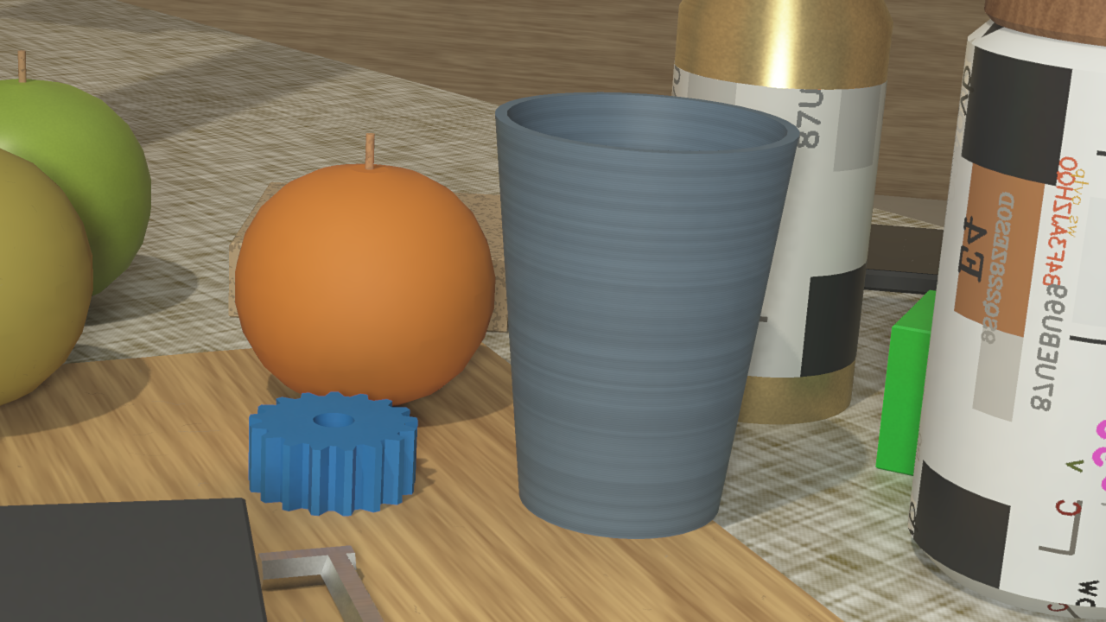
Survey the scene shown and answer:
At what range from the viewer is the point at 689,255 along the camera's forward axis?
1.422 feet

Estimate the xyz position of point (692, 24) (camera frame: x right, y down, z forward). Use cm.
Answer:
(4.1, -8.3, 53.8)

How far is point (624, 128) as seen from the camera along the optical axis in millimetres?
493

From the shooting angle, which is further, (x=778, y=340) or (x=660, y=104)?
(x=778, y=340)

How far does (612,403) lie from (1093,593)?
121 millimetres

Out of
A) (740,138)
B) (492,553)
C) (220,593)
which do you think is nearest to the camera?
(220,593)

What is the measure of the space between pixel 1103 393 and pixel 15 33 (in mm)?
895

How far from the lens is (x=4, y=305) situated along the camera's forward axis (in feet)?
1.587

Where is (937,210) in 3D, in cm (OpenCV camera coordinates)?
(75.0, -19.6, 360.0)

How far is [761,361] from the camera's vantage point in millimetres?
549

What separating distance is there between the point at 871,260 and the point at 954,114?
9.906 feet

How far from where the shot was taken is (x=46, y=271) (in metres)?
0.492

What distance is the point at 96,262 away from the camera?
596 millimetres

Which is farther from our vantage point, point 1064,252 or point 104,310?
point 104,310

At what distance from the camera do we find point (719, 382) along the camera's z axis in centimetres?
45.4

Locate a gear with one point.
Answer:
[332, 453]

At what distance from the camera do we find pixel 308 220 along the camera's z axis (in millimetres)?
509

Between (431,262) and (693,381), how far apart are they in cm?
9.6
